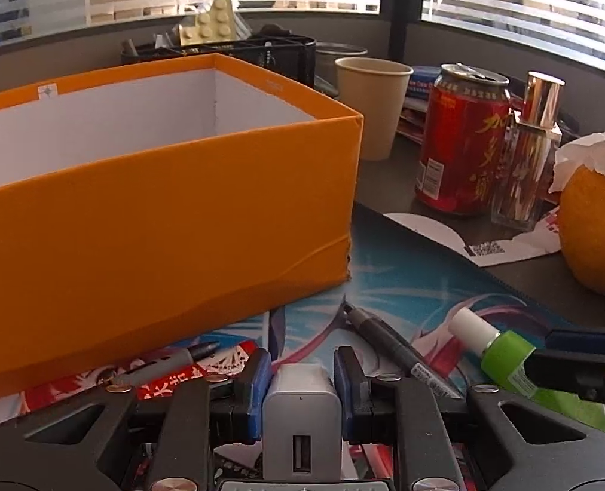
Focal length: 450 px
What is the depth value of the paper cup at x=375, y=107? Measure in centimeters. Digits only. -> 40.4
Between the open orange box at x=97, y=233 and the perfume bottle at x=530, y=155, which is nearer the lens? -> open orange box
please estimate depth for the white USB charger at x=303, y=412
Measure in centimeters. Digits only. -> 10.4
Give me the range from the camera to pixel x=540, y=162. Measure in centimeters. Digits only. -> 31.1
